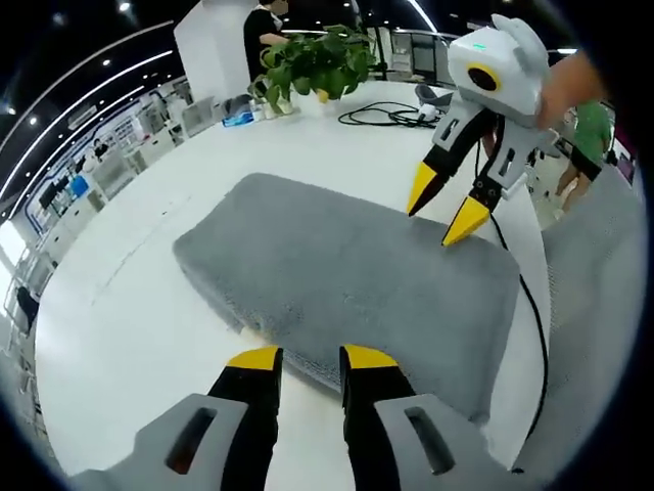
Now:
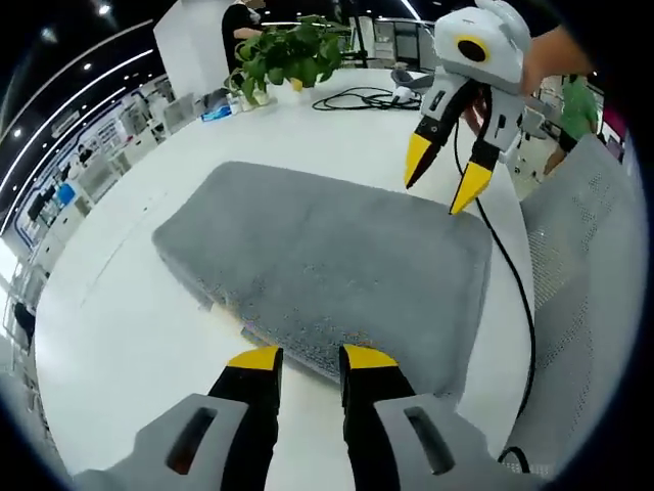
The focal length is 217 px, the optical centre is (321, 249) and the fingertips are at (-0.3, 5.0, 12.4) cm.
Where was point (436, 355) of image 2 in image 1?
[459, 380]
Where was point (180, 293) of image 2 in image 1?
[203, 309]
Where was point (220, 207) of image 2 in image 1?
[248, 221]
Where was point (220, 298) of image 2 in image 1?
[253, 323]
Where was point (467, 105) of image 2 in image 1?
[486, 133]
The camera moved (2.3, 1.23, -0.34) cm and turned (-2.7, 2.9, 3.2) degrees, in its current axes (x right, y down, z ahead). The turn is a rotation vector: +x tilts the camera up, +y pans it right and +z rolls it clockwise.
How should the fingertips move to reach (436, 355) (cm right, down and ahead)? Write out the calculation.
In image 1: (459, 380)
Lens distortion: too large to triangulate
Depth ≈ 11.1 cm
Right of the camera ≈ 7.3 cm
Down from the camera ≈ 6.7 cm
From the fingertips = (right, down, depth) - fingertips = (7.3, 6.7, 11.1) - (-0.3, 5.0, 12.4) = (7.6, 1.7, -1.3) cm
Would the fingertips close on that exact spot? no
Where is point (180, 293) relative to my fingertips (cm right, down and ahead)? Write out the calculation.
In image 1: (203, 309)
Lens distortion: too large to triangulate
Depth ≈ 18.8 cm
Right of the camera ≈ -14.6 cm
Down from the camera ≈ 4.6 cm
From the fingertips = (right, down, depth) - fingertips = (-14.6, 4.6, 18.8) - (-0.3, 5.0, 12.4) = (-14.3, -0.4, 6.4) cm
Would the fingertips close on that exact spot? no
